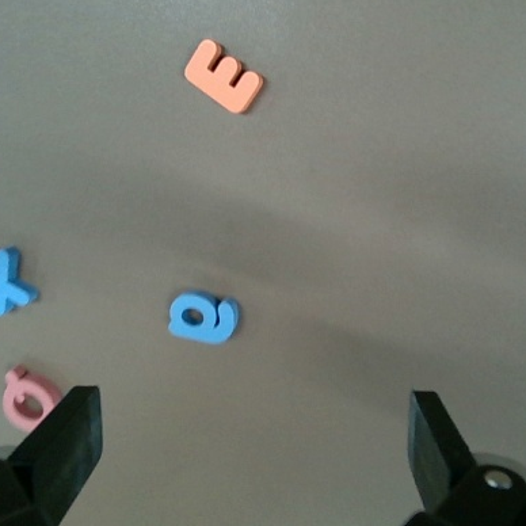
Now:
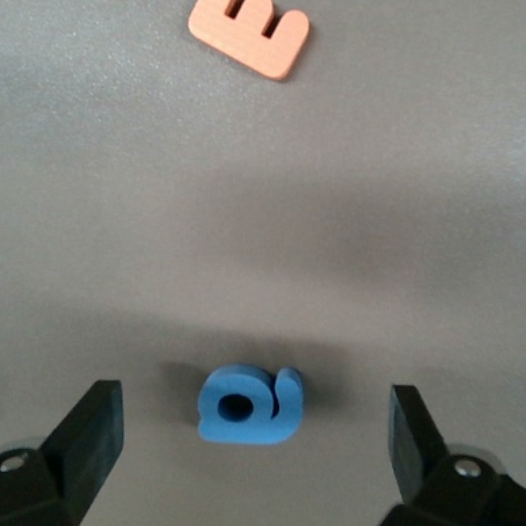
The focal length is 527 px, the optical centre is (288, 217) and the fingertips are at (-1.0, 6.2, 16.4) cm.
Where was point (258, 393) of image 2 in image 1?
[207, 310]
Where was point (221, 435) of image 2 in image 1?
[182, 333]
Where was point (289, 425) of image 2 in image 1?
[225, 332]
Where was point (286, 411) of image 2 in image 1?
[224, 324]
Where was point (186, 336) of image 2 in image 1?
[167, 267]
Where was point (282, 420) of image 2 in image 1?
[221, 329]
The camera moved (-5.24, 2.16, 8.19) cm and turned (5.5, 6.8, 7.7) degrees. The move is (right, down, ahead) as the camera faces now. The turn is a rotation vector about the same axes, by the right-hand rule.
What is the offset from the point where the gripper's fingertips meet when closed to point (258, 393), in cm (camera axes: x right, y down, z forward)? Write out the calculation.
Match in image 1: (207, 310)
Lens distortion: small
Without the rotation = (207, 310) rotated by (-5.5, -6.8, -7.7) degrees = (156, 381)
Parallax in x = 156 − 258 = -102 px
Pixels from centre = 156 − 288 = -132 px
Depth = (focal length × move right − pixels from centre × move ahead) / parallax = (527 × (-5.24) − (-132) × 8.19) / (-102) = (-2761.48 − (-1081.08)) / (-102) = -1680.4 / (-102) = 16.5 cm
Right of the camera = (x − centre x) × depth / focal length = (258 − 288) × 16.5 / 527 = -0.9 cm
Down from the camera = (y − centre y) × depth / focal length = (393 − 217) × 16.5 / 527 = 5.5 cm
Offset = (right, down, depth) − fingertips = (-0.9, 5.5, 16.5) − (-1.0, 6.2, 16.4) = (0.1, -0.7, 0.1) cm
Would closing now pinch that exact spot? yes
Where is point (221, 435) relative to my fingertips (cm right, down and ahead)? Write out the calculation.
Match in image 1: (182, 333)
Lens distortion: small
Without the rotation = (182, 333) rotated by (-5.5, -6.8, -7.7) degrees = (132, 410)
Parallax in x = 132 − 221 = -89 px
Pixels from centre = 132 − 288 = -156 px
Depth = (focal length × move right − pixels from centre × move ahead) / parallax = (527 × (-5.24) − (-156) × 8.19) / (-89) = (-2761.48 − (-1277.64)) / (-89) = -1483.84 / (-89) = 16.7 cm
Right of the camera = (x − centre x) × depth / focal length = (221 − 288) × 16.7 / 527 = -2.1 cm
Down from the camera = (y − centre y) × depth / focal length = (435 − 217) × 16.7 / 527 = 6.9 cm
Offset = (right, down, depth) − fingertips = (-2.1, 6.9, 16.7) − (-1.0, 6.2, 16.4) = (-1.1, 0.7, 0.3) cm
Would closing now pinch that exact spot? yes
